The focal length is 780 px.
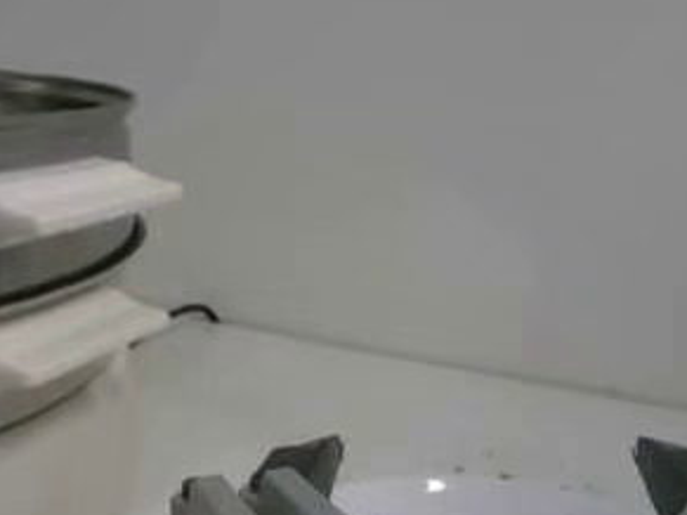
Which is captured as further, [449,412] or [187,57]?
[187,57]

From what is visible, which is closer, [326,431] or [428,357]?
[326,431]

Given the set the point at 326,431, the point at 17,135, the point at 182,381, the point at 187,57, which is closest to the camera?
the point at 17,135

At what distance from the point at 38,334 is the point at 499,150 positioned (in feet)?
1.205

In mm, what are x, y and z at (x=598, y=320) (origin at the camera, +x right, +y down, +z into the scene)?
(200, 49, 585)

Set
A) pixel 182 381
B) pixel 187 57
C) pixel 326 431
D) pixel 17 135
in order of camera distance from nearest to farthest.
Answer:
1. pixel 17 135
2. pixel 326 431
3. pixel 182 381
4. pixel 187 57

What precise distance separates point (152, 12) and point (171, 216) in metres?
0.171

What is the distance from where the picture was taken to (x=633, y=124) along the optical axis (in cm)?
53.8

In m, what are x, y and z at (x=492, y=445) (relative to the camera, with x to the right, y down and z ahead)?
(0.103, 0.129, 0.521)

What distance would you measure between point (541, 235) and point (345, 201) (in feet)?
0.537

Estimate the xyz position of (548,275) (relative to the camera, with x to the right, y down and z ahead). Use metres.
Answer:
(0.162, 0.014, 0.591)

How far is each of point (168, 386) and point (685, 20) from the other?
0.456m

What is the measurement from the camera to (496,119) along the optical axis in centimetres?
57.8

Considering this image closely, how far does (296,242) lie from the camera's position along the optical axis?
2.201 feet

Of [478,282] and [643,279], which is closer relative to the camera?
[643,279]

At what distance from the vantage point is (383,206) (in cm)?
63.1

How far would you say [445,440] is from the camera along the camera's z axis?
0.527m

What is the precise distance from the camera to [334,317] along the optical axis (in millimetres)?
676

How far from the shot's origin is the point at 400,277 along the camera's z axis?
641 millimetres

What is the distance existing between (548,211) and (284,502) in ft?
1.486

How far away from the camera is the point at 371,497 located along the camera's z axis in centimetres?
41.3

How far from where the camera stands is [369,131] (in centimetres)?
62.1

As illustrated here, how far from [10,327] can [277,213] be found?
14.14 inches
